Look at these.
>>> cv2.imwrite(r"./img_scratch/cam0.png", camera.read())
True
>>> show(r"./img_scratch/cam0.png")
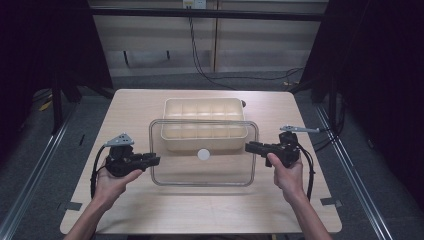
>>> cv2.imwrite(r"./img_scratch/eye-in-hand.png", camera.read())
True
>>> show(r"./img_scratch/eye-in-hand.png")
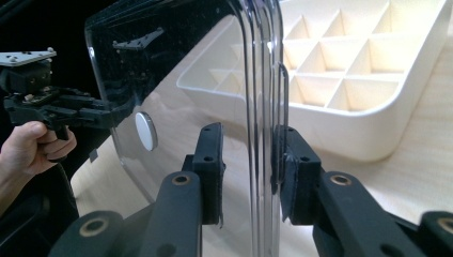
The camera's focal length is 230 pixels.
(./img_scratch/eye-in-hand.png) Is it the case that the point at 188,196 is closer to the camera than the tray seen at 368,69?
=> Yes
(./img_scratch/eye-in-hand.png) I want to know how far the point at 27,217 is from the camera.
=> 41.0 centimetres
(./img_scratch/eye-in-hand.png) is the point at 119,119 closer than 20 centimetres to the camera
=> No
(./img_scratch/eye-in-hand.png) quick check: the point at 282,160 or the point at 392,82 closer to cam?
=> The point at 282,160
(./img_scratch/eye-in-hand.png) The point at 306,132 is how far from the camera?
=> 22.0 centimetres
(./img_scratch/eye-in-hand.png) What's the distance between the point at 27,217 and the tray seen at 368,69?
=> 58.3 centimetres
